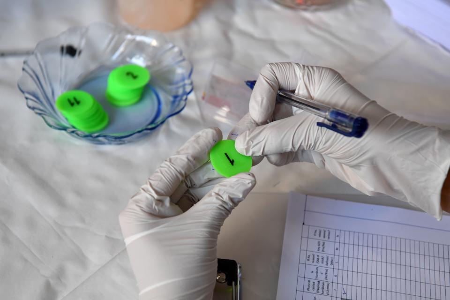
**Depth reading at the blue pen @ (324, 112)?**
About 643 mm.

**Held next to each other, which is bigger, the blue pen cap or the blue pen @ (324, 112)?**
The blue pen, I'd say.

